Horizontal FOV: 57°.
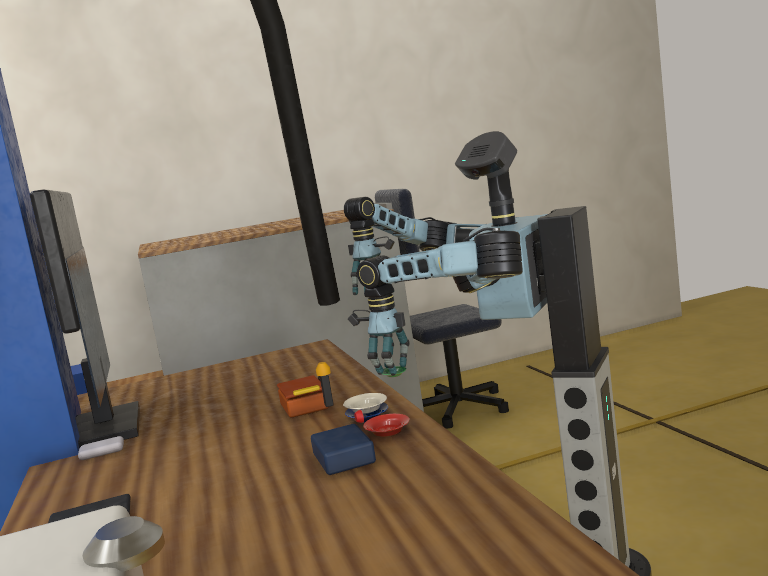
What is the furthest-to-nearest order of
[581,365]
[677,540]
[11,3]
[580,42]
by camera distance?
1. [580,42]
2. [11,3]
3. [677,540]
4. [581,365]

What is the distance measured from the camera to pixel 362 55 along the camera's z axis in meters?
4.500

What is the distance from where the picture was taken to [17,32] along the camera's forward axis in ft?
12.760

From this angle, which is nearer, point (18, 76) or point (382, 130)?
point (18, 76)

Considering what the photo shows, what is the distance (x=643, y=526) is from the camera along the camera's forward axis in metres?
2.699

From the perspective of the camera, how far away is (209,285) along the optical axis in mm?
3223

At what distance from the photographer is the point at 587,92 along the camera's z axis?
5034 millimetres

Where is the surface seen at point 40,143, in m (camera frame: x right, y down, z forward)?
(-1.926, -0.810, 3.986)

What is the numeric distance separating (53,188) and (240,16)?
1.483m

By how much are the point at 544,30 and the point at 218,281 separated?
9.925ft

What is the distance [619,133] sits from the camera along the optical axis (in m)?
5.154

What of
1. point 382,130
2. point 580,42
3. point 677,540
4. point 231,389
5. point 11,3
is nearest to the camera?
point 231,389

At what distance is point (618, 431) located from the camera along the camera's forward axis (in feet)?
11.662

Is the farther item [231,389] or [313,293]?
[313,293]

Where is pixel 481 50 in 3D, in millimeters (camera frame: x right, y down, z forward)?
(651, -1587, 4748)

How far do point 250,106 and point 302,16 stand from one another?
643 mm

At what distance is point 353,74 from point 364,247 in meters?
2.796

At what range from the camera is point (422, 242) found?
7.094ft

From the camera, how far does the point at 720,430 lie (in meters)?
3.416

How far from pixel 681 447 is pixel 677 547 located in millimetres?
859

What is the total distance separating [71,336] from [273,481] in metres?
3.098

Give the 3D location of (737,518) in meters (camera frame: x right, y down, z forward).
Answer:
(1.320, 0.861, 2.655)

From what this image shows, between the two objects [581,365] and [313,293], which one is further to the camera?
[313,293]
